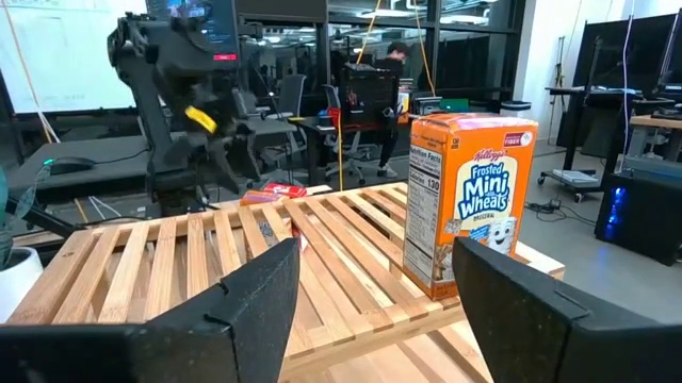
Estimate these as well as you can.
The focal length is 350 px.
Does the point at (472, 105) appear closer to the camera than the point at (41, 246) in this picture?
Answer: nope
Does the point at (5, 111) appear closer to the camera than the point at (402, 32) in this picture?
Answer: yep
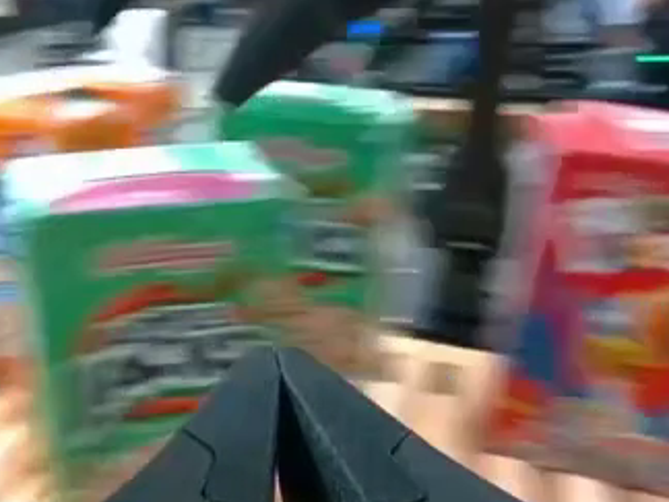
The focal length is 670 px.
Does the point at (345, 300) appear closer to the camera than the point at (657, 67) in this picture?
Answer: yep
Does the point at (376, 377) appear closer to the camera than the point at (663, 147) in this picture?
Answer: nope
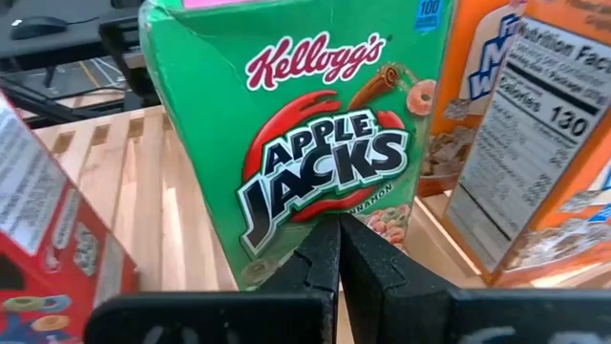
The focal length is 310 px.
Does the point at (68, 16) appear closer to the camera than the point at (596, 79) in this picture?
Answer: nope
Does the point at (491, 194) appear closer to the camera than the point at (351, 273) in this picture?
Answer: nope
